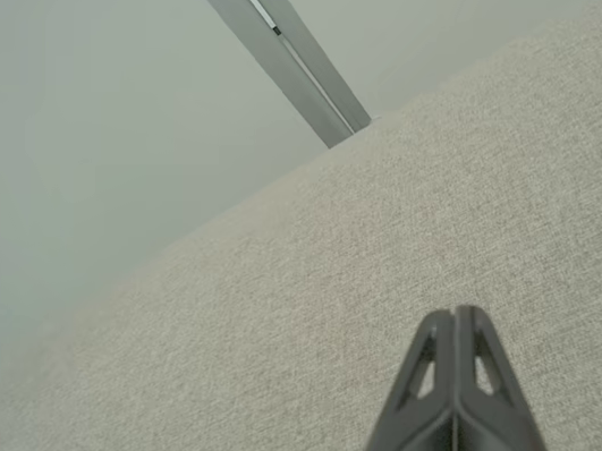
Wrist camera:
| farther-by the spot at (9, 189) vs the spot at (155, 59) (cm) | 13.5 |
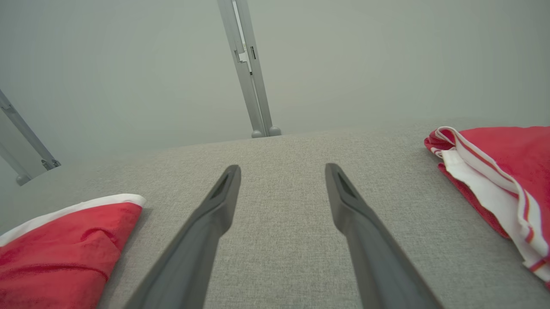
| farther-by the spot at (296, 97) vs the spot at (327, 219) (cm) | 46.6 |
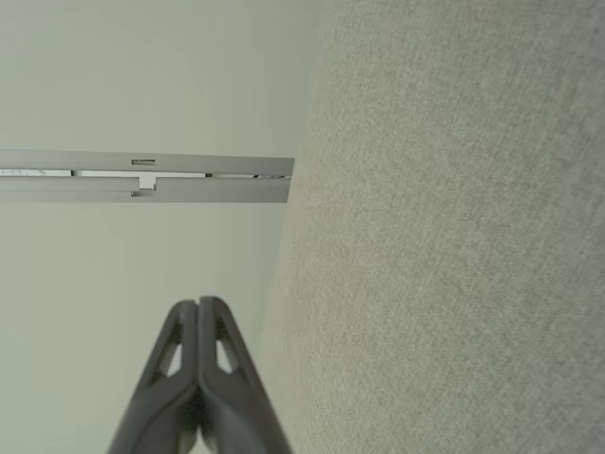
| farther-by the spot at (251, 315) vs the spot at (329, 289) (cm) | 55.9 |
